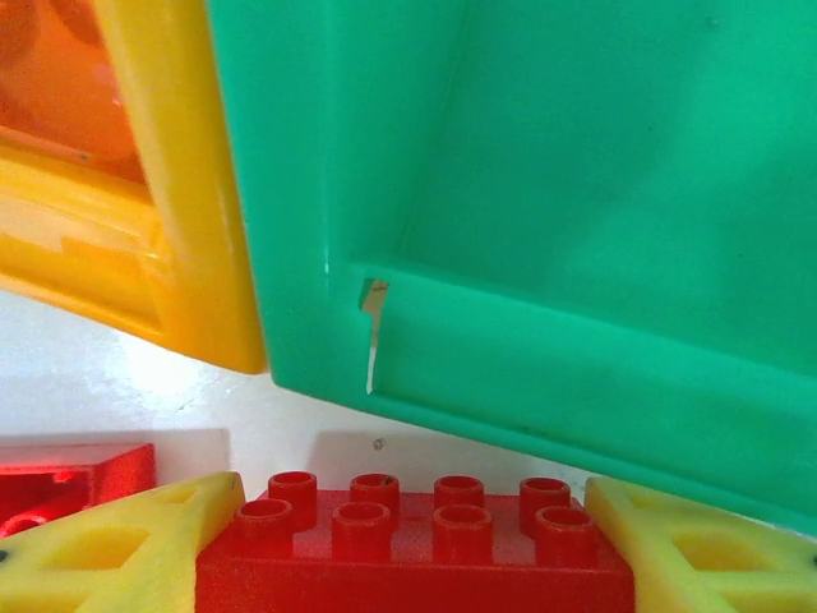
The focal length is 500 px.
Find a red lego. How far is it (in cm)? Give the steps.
Location: (370, 548)
Opposite edges: (213, 542), (608, 542)
Size in pixels = 608 − 213 = 395 px
Physical size ≈ 6.0 cm
Depth = focal length × physical size / size in pixels = 500 × 6.0 / 395 = 7.6 cm
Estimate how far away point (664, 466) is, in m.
0.068
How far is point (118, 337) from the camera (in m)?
0.115
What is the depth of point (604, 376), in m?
0.061
